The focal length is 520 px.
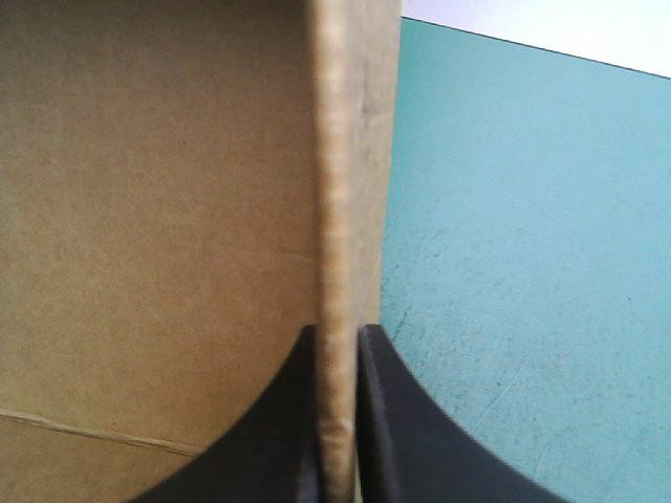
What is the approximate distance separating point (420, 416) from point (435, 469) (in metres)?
0.015

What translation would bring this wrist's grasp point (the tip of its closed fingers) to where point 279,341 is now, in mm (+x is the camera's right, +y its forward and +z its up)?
(-20, 57, -7)

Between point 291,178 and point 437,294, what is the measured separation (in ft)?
0.874

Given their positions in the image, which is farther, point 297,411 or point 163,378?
point 163,378

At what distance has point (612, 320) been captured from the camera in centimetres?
38.5

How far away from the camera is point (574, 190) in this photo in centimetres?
43.1

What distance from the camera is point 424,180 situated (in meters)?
0.449

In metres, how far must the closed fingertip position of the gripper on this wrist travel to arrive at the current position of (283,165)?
0.070

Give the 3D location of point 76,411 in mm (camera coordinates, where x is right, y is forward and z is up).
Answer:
(-96, 194, -68)

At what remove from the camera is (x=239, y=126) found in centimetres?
16.5

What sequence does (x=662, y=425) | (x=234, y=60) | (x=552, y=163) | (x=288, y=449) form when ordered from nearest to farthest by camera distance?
(x=288, y=449) → (x=234, y=60) → (x=662, y=425) → (x=552, y=163)

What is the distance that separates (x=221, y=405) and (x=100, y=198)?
83 mm

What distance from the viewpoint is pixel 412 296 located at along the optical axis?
40.7 centimetres

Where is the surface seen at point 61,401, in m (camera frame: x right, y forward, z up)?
(-0.101, 0.194, -0.065)

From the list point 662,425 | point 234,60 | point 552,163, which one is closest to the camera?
point 234,60

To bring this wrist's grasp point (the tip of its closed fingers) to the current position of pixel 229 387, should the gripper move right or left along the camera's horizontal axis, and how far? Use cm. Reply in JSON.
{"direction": "left", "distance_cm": 3.9}

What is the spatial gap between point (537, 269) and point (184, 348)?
0.309 m

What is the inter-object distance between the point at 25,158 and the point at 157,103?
0.051 m

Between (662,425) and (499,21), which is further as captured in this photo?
(499,21)

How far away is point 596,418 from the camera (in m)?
0.360

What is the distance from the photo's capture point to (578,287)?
398 millimetres

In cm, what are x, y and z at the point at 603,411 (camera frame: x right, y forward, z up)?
(18.5, 36.1, -12.7)

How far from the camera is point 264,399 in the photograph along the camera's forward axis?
8.7 cm

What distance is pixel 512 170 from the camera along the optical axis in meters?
0.445

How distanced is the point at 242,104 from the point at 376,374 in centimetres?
10.2

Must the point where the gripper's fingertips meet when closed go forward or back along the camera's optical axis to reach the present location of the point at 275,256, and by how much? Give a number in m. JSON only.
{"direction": "forward", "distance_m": 0.050}
